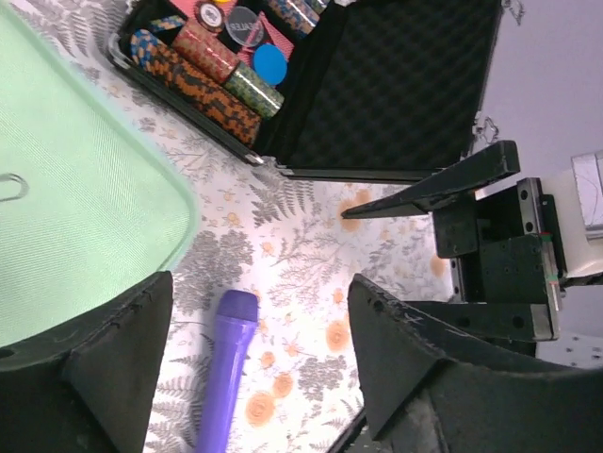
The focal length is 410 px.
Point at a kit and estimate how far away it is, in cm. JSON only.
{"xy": [323, 85], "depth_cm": 53.1}
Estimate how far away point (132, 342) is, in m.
0.104
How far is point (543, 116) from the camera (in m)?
0.705
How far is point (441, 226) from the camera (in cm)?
31.7
